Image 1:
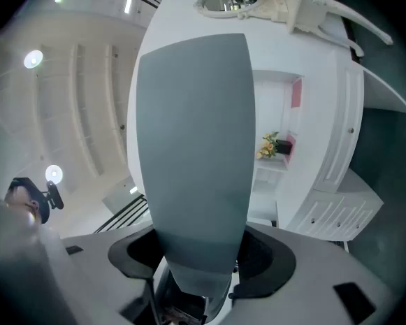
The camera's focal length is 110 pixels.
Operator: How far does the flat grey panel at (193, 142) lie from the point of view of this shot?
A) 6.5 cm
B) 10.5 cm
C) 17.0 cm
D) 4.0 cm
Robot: A
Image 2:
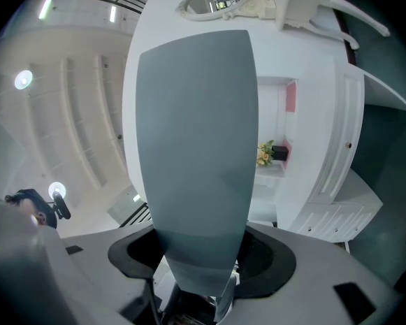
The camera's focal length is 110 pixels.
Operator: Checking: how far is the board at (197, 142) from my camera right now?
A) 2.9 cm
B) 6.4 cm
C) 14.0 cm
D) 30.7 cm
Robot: B
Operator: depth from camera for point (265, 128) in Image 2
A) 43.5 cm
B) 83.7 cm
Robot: B
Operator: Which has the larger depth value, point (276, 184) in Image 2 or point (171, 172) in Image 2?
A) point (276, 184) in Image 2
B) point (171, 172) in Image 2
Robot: A
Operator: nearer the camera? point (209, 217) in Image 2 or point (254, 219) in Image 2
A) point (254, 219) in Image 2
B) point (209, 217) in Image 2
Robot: B
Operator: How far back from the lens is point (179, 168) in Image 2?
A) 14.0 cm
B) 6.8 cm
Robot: B
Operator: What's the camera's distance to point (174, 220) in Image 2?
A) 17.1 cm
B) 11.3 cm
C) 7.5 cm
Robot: C
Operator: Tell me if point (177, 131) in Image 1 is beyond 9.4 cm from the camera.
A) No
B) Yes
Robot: A
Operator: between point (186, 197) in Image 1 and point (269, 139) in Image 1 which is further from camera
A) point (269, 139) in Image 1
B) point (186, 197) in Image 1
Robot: A
